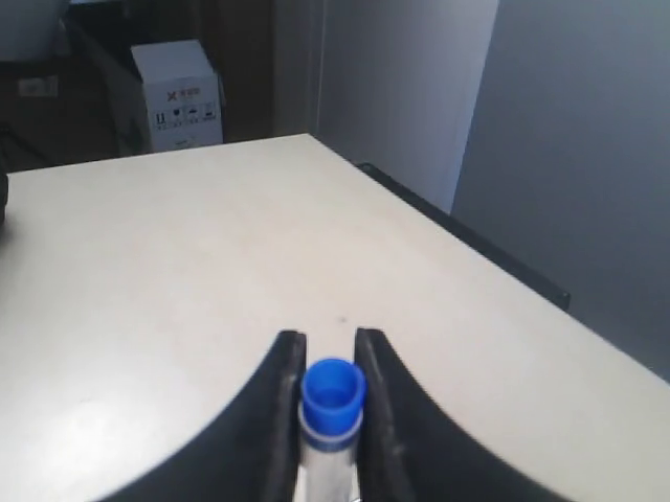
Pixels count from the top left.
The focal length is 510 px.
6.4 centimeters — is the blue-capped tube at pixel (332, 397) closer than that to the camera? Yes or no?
No
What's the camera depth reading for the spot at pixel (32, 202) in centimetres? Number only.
58.2
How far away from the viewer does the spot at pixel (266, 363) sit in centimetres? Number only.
9.8
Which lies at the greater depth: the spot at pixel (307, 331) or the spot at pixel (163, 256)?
spot at pixel (163, 256)
